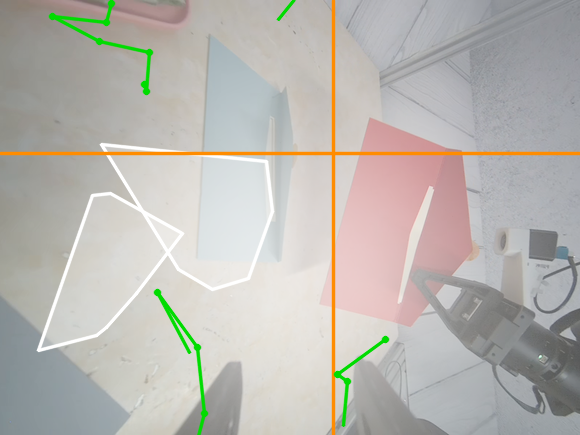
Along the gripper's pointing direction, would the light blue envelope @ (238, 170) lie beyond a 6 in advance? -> Yes.
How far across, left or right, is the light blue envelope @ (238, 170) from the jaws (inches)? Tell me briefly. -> Best guess: 2.4 in left.
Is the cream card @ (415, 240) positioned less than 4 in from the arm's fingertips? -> No.
